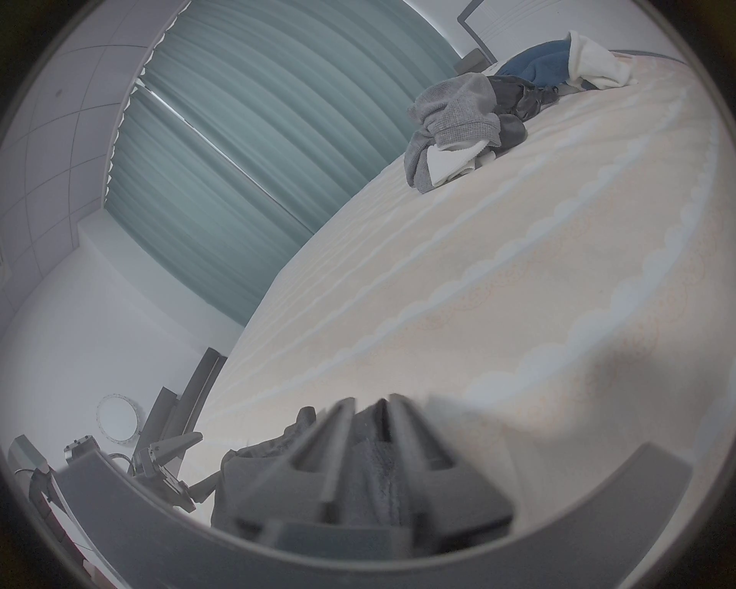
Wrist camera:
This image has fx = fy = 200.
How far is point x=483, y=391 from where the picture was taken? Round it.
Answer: 8 centimetres
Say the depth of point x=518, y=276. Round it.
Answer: 10 centimetres
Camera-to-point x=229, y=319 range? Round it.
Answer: 216 centimetres
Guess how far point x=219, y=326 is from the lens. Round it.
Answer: 202 centimetres
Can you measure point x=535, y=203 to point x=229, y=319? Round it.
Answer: 278 centimetres
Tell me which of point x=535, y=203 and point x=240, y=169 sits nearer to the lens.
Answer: Point x=535, y=203
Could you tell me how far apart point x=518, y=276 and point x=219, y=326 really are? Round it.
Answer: 270 centimetres
